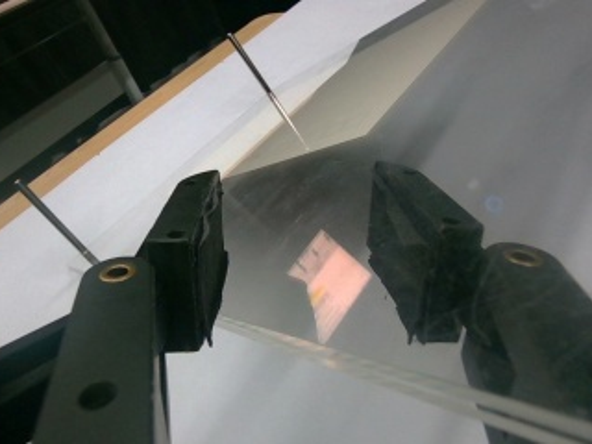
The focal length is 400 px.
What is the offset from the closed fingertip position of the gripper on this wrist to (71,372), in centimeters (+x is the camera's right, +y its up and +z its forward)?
(-3.0, -2.5, -5.5)

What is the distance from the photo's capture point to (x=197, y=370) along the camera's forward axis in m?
0.196

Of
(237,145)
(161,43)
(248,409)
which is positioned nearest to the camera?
(248,409)

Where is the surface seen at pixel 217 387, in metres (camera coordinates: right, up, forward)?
(-0.037, -0.078, 0.187)

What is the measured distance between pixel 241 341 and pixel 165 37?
2.564 m

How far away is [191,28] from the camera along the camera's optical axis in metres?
2.476

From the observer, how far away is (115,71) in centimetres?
175.6

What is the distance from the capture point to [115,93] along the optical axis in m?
1.792

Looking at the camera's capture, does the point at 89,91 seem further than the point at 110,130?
Yes

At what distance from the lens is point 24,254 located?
311 millimetres

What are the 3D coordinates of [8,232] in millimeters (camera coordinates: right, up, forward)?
(-257, -9, 344)

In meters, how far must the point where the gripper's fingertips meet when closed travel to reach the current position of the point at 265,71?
0.378

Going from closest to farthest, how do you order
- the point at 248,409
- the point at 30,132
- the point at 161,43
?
the point at 248,409 < the point at 30,132 < the point at 161,43

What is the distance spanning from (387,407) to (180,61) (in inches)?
105.51

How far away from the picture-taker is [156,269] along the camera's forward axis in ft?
0.262

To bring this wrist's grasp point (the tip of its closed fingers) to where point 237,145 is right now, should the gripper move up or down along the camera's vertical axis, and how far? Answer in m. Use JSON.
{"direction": "up", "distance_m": 0.060}

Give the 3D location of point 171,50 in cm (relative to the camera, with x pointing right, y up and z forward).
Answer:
(-76.4, 104.6, 240.8)

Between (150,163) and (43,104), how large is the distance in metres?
1.573

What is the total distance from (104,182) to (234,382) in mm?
254

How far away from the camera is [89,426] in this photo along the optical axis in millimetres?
46

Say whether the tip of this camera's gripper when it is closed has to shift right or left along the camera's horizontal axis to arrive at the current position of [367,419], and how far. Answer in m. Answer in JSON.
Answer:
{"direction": "right", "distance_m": 0.029}

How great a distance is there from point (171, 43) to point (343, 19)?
2.226 metres

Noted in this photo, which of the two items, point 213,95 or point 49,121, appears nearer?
point 213,95

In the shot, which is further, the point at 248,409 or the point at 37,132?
the point at 37,132

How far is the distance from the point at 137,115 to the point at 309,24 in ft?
0.825

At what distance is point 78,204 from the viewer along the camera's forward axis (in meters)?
0.344

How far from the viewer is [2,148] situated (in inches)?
58.48
